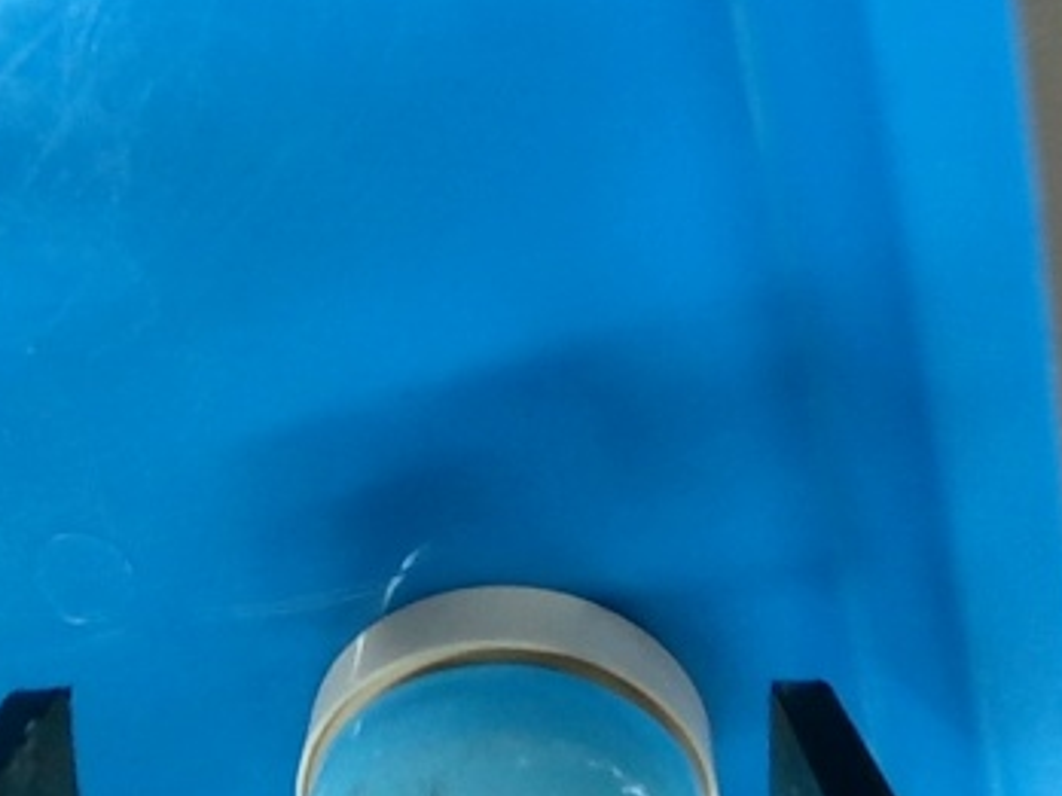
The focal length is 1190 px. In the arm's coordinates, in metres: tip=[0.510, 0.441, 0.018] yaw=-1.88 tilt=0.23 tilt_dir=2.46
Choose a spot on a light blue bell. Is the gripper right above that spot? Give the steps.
Light blue bell: pixel (505, 791)
Going straight down, the gripper lands at: (420, 705)
Error right in the image ≈ 0.013 m
Error up in the image ≈ -0.004 m
Image right, in the arm's axes = (cos(yaw), sin(yaw)) = (cos(-1.88), sin(-1.88)) = (-0.304, -0.953)
Image up, in the arm's axes = (-sin(yaw), cos(yaw)) = (0.953, -0.304)
Move = error right × image right + error up × image up = 0.013 × (-0.304, -0.953) + (-0.004) × (0.953, -0.304) = (-0.008, -0.011) m
New position = tip + move = (0.510, 0.441) + (-0.008, -0.011) = (0.502, 0.430) m
Distance to move = √((-0.008)² + (-0.011)²) = 0.014 m
Lined up (within 0.02 m)? 0.014 < 0.02, so yes
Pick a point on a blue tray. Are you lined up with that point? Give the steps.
Blue tray: pixel (907, 150)
Going straight down, the gripper lands at: (420, 705)
Error right in the image ≈ 0.056 m
Error up in the image ≈ 0.081 m
Image right, in the arm's axes = (cos(yaw), sin(yaw)) = (cos(-1.88), sin(-1.88)) = (-0.304, -0.953)
Image up, in the arm's axes = (-sin(yaw), cos(yaw)) = (0.953, -0.304)
Move = error right × image right + error up × image up = 0.056 × (-0.304, -0.953) + 0.081 × (0.953, -0.304) = (0.060, -0.078) m
New position = tip + move = (0.510, 0.441) + (0.060, -0.078) = (0.570, 0.363) m
Distance to move = √(0.060² + (-0.078)²) = 0.098 m
Lined up (within 0.02 m)? 0.098 ≥ 0.02, so no
